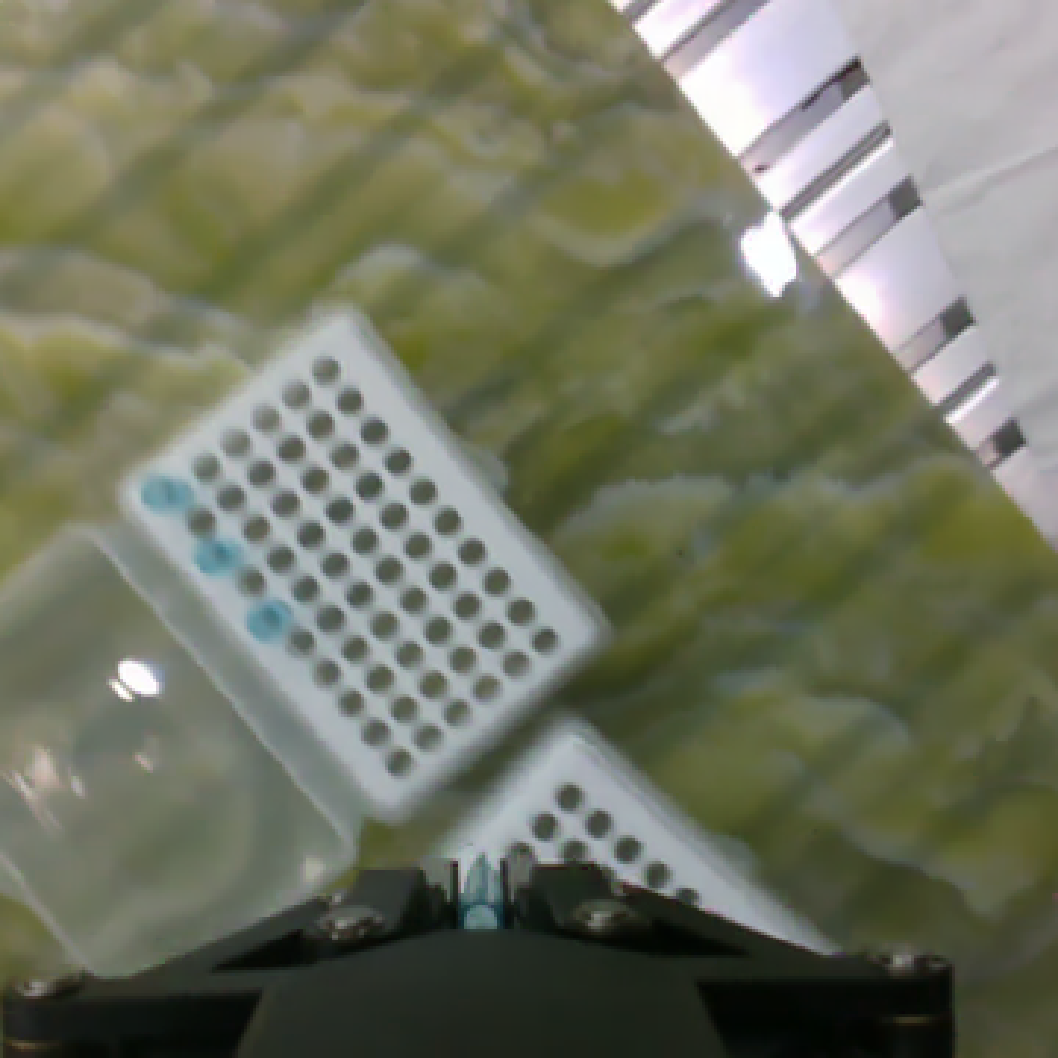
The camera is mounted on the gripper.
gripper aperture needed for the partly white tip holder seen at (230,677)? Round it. 12 cm.
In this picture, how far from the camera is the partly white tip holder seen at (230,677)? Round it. 36 cm.
